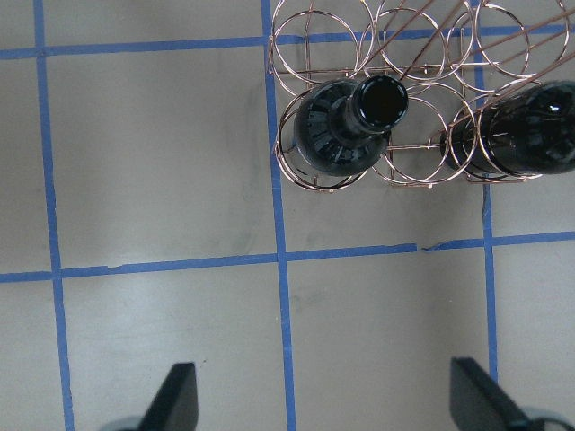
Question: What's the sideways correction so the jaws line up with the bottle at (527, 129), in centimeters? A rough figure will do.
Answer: 16 cm right

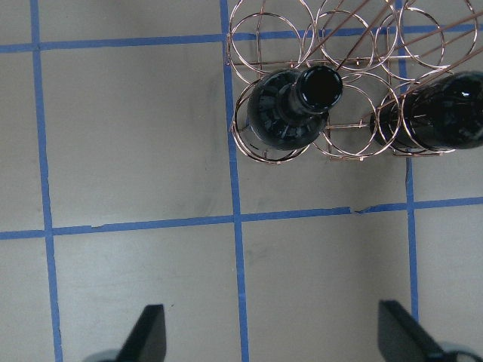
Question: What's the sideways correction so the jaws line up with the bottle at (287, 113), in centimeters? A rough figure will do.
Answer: 2 cm right

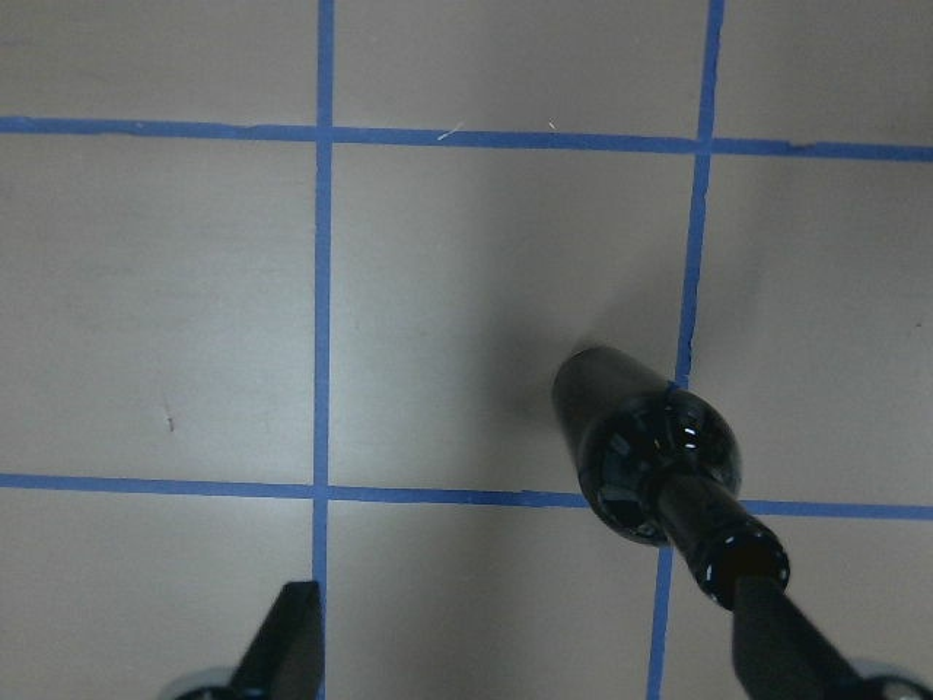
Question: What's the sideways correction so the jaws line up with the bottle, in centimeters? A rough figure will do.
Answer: 6 cm right

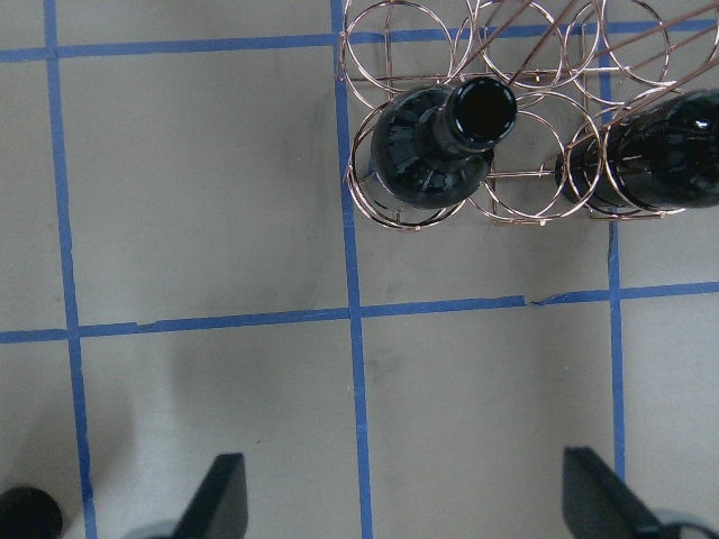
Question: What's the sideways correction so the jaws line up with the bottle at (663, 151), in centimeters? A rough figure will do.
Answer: 16 cm right

